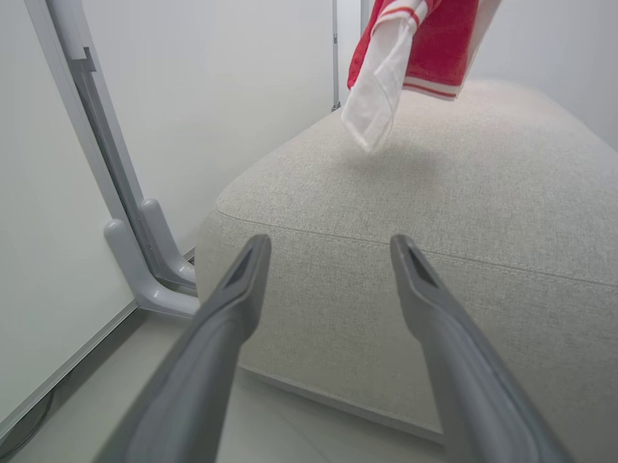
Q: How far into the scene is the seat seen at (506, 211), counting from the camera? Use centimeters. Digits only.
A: 26.9
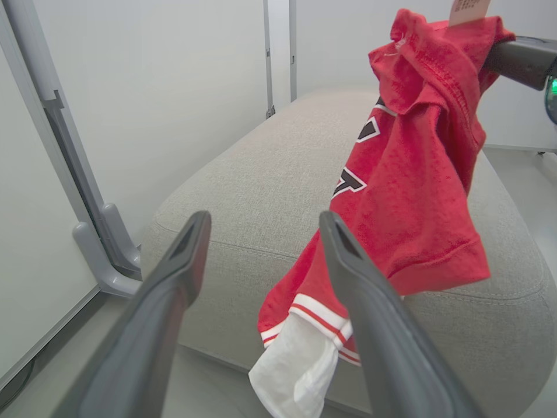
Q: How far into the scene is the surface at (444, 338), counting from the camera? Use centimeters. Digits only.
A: 28.4
